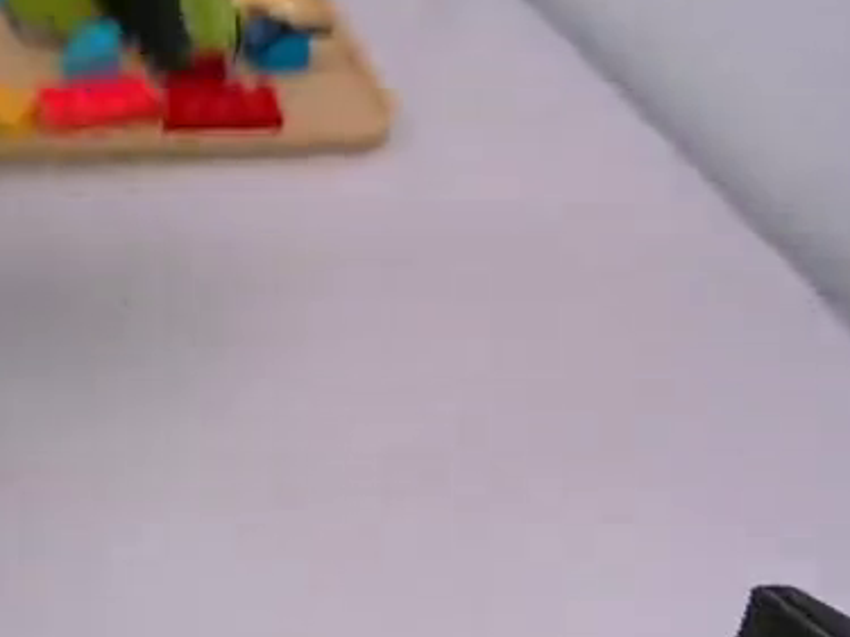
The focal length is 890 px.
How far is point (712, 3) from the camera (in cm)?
54.3
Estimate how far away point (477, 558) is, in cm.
31.2
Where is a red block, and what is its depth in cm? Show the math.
Location: (69, 107)
Edge pixels: (38, 112), (156, 92)
Size in pixels = √((156 - 38)² + (112 - 92)²) = 120 px
Physical size ≈ 6.5 cm
Depth = focal length × physical size / size in pixels = 890 × 6.5 / 120 = 48.2 cm
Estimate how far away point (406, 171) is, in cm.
49.5
